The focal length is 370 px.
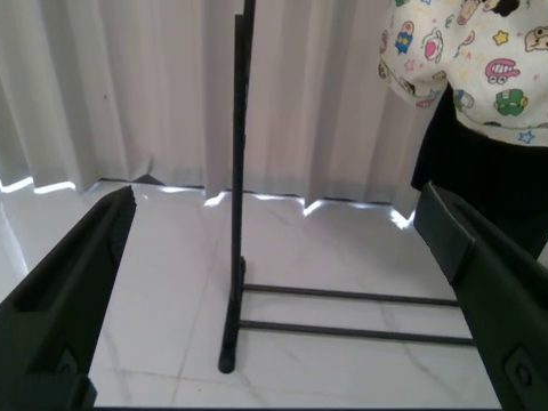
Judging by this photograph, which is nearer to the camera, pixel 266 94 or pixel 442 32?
pixel 442 32

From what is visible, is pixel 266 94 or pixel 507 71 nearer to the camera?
pixel 507 71

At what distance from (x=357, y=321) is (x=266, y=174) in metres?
0.732

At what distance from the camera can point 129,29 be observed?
1.262 metres

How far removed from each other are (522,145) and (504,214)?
181mm

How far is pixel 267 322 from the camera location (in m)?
1.027

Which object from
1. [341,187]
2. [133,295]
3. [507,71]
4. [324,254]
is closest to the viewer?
[507,71]

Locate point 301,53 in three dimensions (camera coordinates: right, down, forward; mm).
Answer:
(95, -534, 1309)

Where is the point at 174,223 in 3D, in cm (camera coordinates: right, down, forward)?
(-37.7, 6.6, 137.4)

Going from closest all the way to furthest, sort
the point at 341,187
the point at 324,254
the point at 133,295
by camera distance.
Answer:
the point at 133,295 < the point at 324,254 < the point at 341,187

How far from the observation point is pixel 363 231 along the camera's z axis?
1444 mm

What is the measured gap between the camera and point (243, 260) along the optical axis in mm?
1222

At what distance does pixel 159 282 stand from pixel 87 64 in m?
0.845

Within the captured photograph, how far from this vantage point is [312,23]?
4.124 ft

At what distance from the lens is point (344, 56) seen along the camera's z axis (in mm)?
1341

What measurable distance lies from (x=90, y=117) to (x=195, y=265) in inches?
29.65

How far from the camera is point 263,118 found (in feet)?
4.694

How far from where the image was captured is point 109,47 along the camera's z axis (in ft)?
4.215

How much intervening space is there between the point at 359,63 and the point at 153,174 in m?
0.951

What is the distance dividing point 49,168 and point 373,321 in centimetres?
134.4

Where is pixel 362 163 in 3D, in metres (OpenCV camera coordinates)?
(0.358, -0.171, 1.553)

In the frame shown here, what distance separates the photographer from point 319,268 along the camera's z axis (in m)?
1.249

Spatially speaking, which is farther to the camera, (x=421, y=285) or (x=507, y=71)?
(x=421, y=285)
